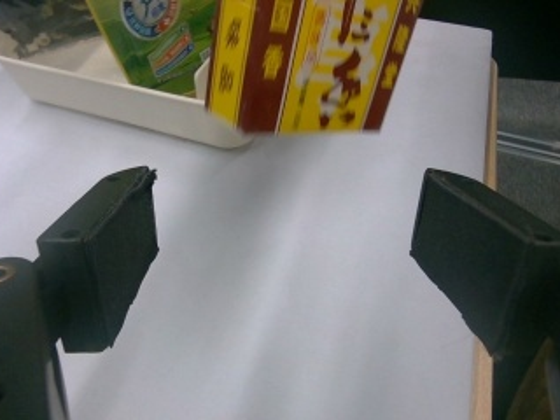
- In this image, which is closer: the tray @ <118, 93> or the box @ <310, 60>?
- the box
